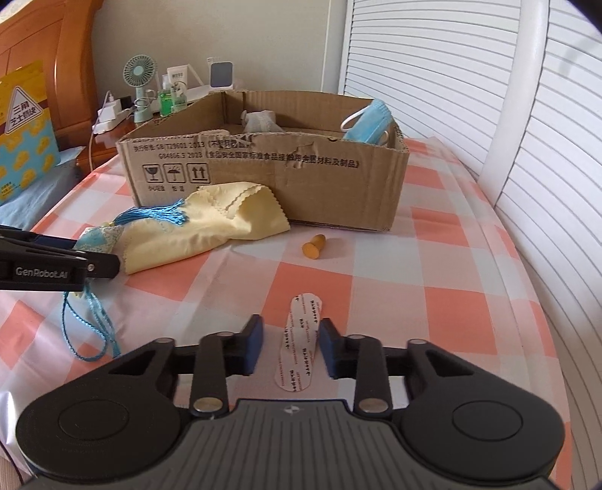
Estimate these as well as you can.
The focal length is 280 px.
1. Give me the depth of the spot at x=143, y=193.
The spot at x=143, y=193 sits about 241 millimeters away.
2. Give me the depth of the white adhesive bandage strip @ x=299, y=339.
The white adhesive bandage strip @ x=299, y=339 sits about 164 millimeters away.
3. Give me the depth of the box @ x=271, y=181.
The box @ x=271, y=181 sits about 213 millimeters away.
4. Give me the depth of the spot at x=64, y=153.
The spot at x=64, y=153 sits about 590 millimeters away.
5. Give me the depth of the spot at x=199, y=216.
The spot at x=199, y=216 sits about 221 millimeters away.
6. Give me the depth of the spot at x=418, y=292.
The spot at x=418, y=292 sits about 192 millimeters away.
